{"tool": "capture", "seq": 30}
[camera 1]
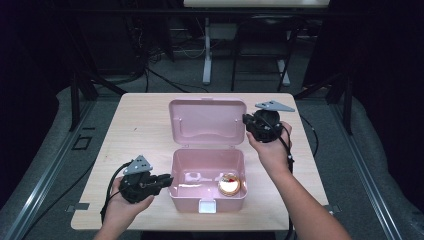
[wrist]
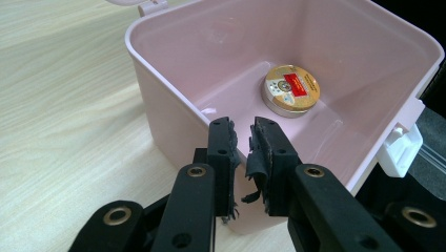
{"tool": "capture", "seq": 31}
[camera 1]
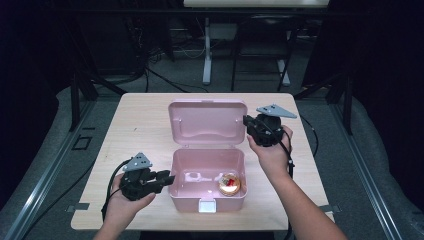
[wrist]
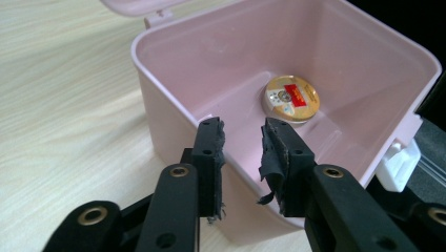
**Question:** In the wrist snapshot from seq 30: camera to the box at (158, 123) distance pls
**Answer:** 18.8 centimetres.

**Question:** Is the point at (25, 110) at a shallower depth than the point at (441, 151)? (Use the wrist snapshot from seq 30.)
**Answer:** Yes.

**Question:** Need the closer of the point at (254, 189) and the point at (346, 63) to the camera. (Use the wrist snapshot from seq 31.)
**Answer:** The point at (254, 189).

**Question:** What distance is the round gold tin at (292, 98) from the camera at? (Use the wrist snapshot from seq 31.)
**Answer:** 28.5 centimetres.

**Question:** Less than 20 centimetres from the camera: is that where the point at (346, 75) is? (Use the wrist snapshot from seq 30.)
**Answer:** No.

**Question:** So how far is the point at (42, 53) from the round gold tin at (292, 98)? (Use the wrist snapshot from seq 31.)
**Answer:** 32.1 centimetres.

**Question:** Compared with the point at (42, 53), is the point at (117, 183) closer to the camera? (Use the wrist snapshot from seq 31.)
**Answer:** Yes.

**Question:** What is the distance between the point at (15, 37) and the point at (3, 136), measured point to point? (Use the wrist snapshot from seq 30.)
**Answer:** 14.8 centimetres.

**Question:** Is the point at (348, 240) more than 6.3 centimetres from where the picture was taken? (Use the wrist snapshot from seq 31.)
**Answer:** No.

